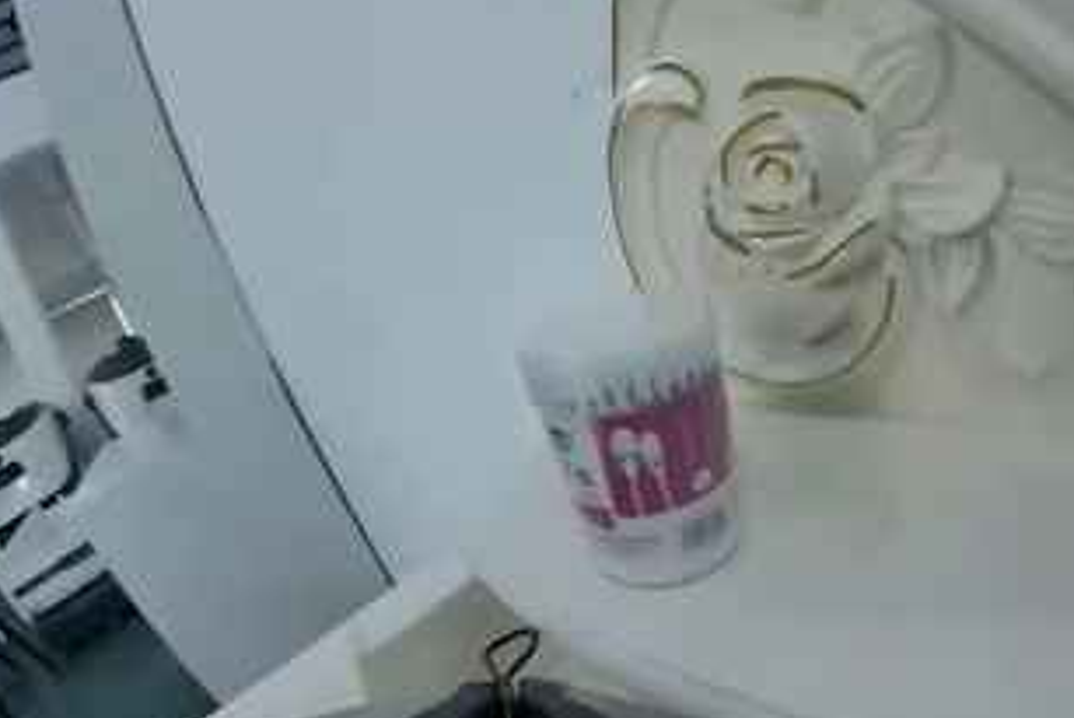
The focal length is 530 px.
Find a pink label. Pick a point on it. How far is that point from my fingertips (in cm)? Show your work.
Where the fingertips would meet: pixel (484, 658), depth ≈ 10.7 cm
Pink label: pixel (666, 453), depth ≈ 13.3 cm
Forward = object depth − fingertip depth = 13.3 − 10.7 = 2.6 cm
Right of the fingertips ≈ 4.5 cm
Down from the fingertips ≈ -4.2 cm
Straight-line distance = √(forward² + right² + down²) = √(2.6² + 4.5² + (-4.2)²) = 6.7 cm
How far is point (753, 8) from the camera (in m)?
0.141
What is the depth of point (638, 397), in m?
0.128
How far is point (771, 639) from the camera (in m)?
0.123
